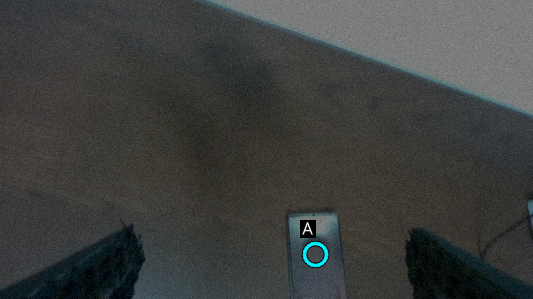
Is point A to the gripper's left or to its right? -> right
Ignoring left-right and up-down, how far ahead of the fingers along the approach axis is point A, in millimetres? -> 190 mm
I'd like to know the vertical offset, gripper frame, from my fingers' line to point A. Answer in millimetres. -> 211 mm down
